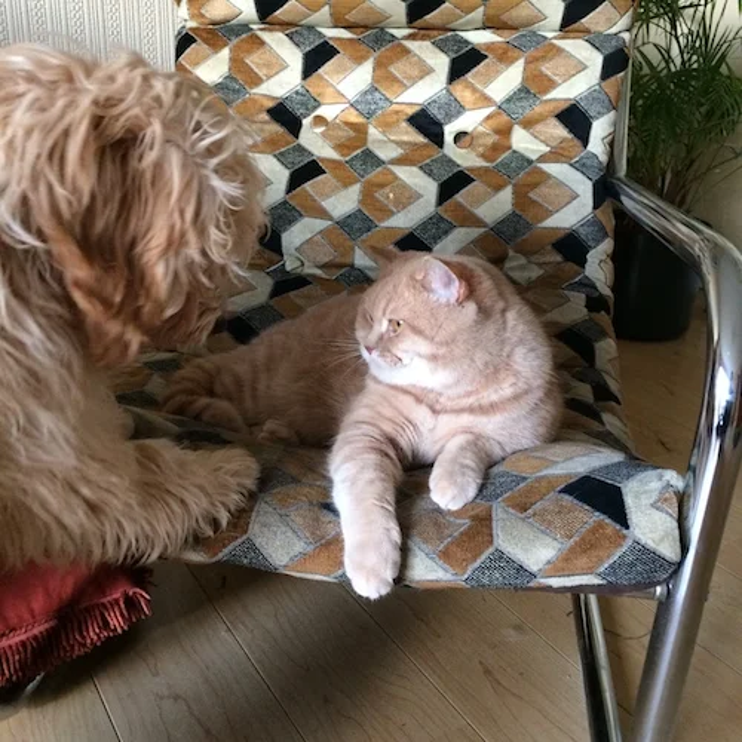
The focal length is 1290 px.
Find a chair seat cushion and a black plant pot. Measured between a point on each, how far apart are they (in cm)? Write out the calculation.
Chair seat cushion: at (474, 542), depth ≈ 102.3 cm
Black plant pot: at (650, 287), depth ≈ 207.0 cm
Offset across the image ≈ 45.7 cm
Depth offset = 207.0 - 102.3 = 104.7 cm
Total distance = sqrt(offset across the image^2 + depth offset^2) = sqrt(45.7^2 + 104.7^2) = 114.2 cm
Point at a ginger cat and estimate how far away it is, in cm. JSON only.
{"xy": [391, 391], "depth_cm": 126.9}
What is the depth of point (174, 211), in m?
0.931
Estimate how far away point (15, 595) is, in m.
1.000
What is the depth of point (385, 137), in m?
1.582
